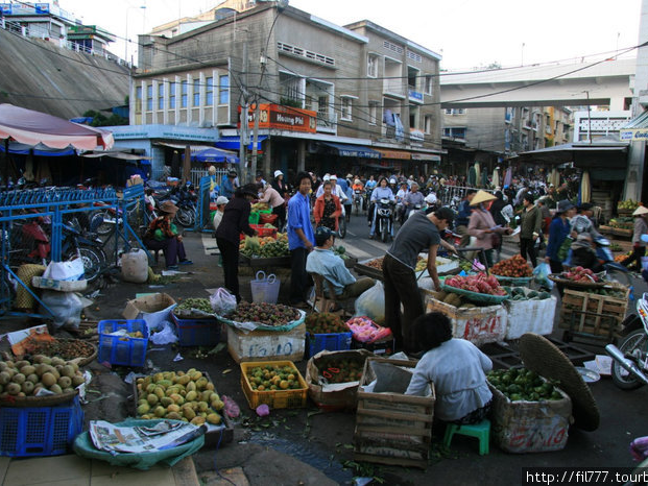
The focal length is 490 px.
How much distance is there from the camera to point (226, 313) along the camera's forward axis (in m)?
5.82

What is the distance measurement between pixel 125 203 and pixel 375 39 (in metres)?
29.2

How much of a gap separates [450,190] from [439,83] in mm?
15538

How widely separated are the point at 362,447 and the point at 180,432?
1.36 m

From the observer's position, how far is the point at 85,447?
132 inches

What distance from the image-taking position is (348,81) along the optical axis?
32.3 meters

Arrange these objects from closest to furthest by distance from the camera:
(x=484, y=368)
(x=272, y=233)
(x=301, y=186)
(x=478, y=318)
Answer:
(x=484, y=368) → (x=478, y=318) → (x=301, y=186) → (x=272, y=233)

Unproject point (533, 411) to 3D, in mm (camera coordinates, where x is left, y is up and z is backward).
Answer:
(-1668, -1339, -3900)

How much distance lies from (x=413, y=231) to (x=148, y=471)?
356 centimetres

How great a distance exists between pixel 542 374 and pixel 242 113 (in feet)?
57.2

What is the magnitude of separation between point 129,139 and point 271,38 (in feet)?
30.8

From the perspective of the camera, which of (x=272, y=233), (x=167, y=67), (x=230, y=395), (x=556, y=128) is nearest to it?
(x=230, y=395)

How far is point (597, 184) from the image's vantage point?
1832cm

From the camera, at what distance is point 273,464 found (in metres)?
3.76

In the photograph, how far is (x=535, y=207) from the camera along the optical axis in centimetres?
1040

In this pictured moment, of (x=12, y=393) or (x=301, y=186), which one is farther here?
(x=301, y=186)

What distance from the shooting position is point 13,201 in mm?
6022

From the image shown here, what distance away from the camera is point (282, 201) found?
1354cm

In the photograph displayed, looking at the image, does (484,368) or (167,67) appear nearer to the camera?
(484,368)

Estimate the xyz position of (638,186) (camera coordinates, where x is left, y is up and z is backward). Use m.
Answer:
(-10.72, 1.94, -16.68)

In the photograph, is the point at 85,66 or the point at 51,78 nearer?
the point at 51,78

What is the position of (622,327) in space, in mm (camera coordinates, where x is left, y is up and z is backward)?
(-3740, -1065, -6129)

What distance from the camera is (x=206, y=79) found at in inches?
1112
